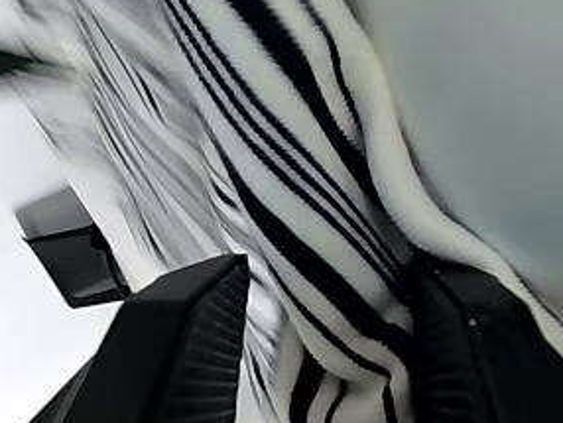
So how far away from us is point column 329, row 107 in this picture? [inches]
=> 3.4 inches
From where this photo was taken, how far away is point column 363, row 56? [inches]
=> 3.3 inches
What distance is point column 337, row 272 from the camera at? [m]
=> 0.092 metres
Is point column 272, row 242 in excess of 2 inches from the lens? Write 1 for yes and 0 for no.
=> 1
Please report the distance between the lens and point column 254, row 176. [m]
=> 0.097 metres
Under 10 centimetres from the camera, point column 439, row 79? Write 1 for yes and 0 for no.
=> 1
